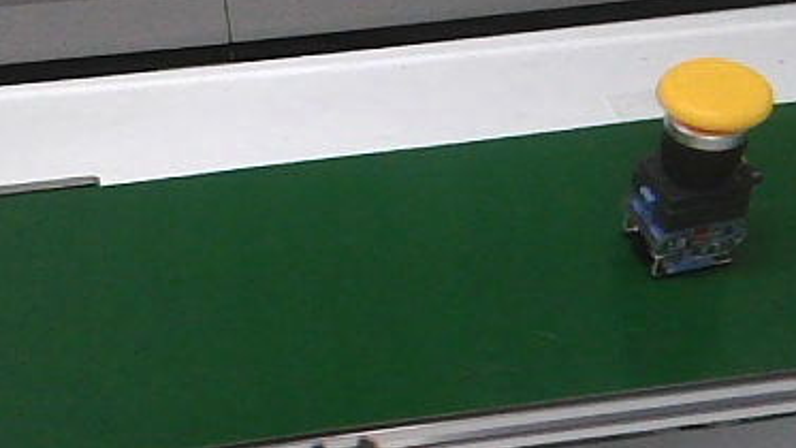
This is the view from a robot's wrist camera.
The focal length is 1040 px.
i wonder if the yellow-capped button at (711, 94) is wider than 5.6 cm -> no
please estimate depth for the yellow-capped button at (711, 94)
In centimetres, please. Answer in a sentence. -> I'd say 35.8 cm.
